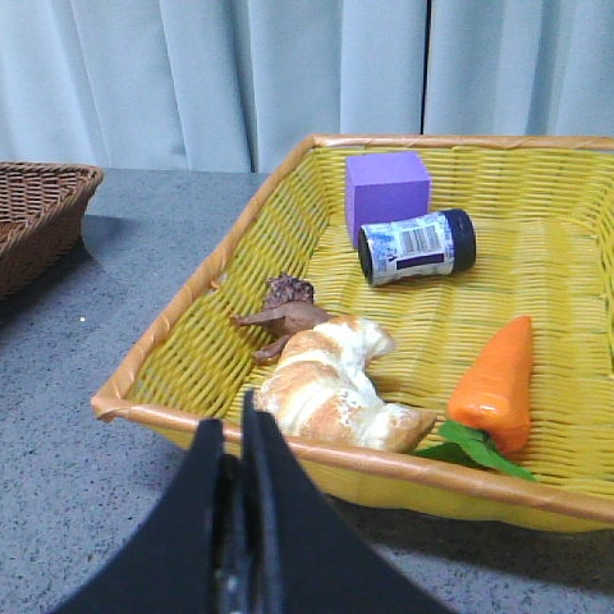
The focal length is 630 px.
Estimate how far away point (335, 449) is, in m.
0.269
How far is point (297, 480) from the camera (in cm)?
8.8
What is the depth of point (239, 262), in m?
0.462
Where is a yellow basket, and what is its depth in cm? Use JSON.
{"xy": [550, 201], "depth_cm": 53.7}
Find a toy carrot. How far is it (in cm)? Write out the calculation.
Location: (490, 397)
Opposite edges: (460, 383), (529, 384)
Span in pixels = sqrt((529 - 460)**2 + (384 - 383)**2) = 69 px
True span ~ 3.7 cm
Distance from the camera = focal length * true span / span in pixels = 630 * 3.7 / 69 = 33.8 cm
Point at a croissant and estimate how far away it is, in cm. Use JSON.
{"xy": [320, 395], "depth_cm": 31.4}
